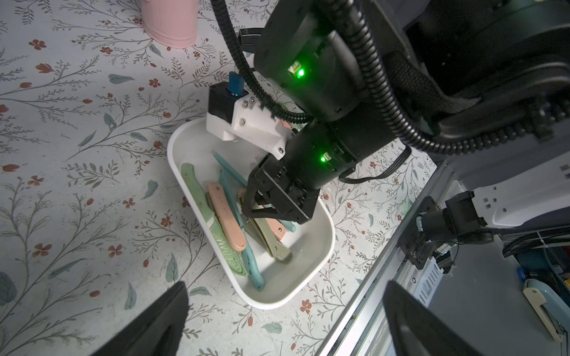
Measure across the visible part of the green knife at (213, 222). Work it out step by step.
Real size ≈ 16.8 cm
Endpoints: (183, 163), (240, 274)
Size in pixels = √((240 − 183)² + (274 − 163)²) = 125 px
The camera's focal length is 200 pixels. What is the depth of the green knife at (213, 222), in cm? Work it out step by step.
Depth = focal length × real size ÷ size in pixels = 200 × 16.8 ÷ 125 = 26.9 cm
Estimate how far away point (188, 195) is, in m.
0.229
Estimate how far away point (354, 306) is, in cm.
33.5
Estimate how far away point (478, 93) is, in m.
0.108
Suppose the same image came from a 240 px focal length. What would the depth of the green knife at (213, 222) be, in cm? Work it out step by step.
Depth = focal length × real size ÷ size in pixels = 240 × 16.8 ÷ 125 = 32.3 cm
